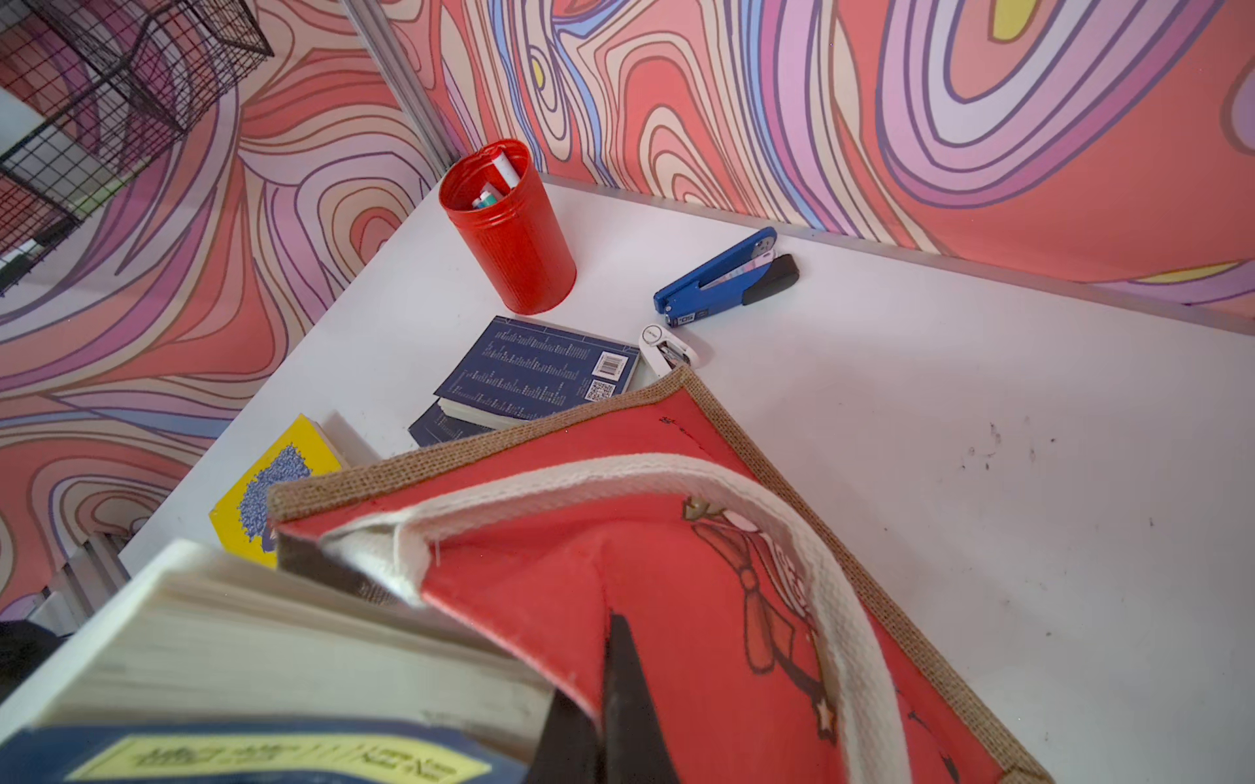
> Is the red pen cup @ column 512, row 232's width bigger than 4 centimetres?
yes
